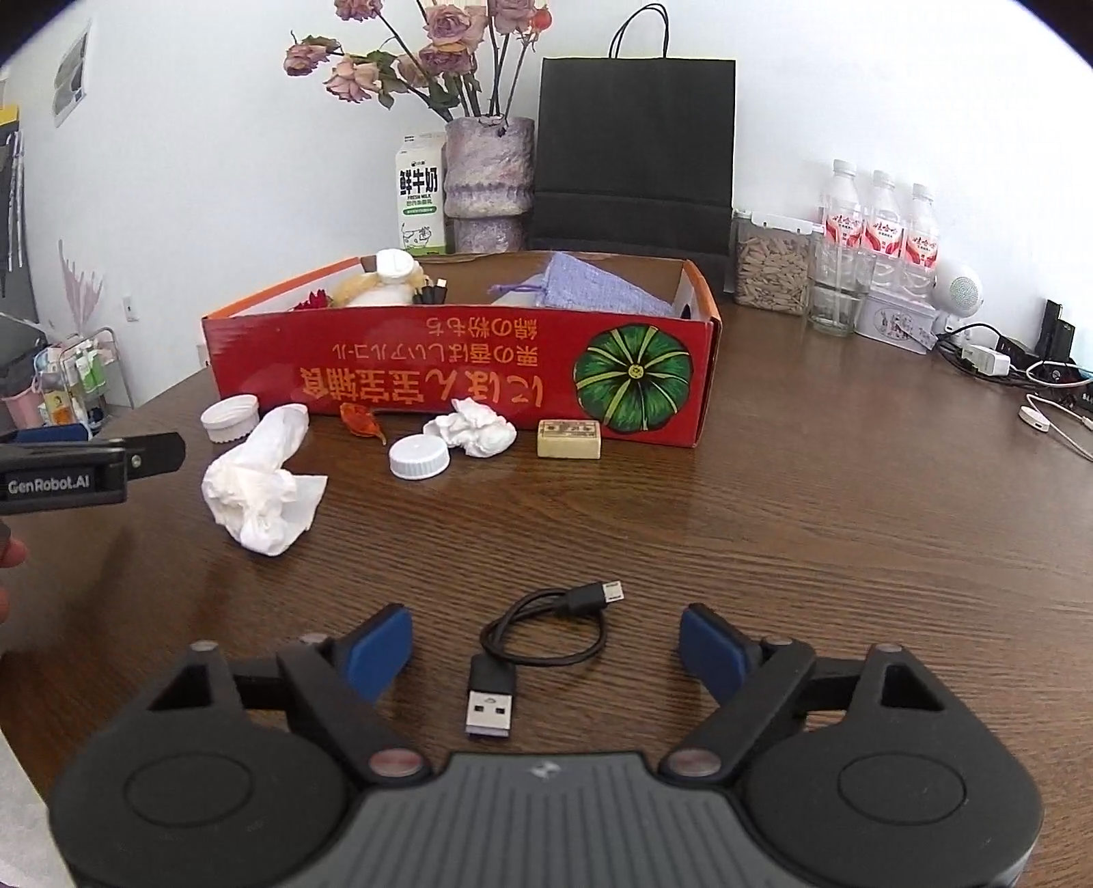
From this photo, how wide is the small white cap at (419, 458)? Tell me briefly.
I'd estimate 0.029 m.
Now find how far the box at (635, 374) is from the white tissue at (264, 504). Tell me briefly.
I'd say 0.184 m.
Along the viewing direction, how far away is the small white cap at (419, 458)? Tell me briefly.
Approximately 0.238 m.
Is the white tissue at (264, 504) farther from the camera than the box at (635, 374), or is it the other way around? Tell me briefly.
The box.
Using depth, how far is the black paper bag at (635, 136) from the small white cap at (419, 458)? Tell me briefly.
Looks like 0.527 m.
